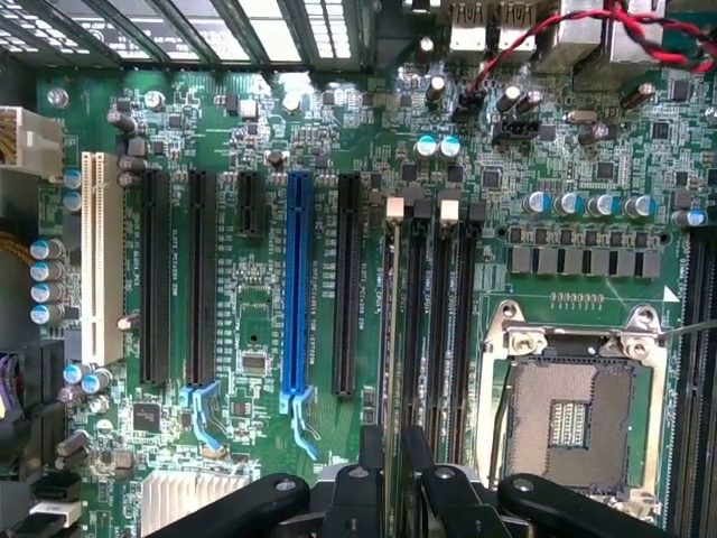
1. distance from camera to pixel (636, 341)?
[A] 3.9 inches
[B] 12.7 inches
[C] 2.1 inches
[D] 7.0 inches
D
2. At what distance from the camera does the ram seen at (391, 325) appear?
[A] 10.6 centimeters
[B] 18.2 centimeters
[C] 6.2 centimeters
B
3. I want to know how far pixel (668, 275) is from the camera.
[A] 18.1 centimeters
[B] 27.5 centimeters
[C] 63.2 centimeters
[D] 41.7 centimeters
A
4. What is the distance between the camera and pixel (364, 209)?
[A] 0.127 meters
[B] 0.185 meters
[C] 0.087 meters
B
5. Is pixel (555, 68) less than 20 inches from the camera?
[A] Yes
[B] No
A
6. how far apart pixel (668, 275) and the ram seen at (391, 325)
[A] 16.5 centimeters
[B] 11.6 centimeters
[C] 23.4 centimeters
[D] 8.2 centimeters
B
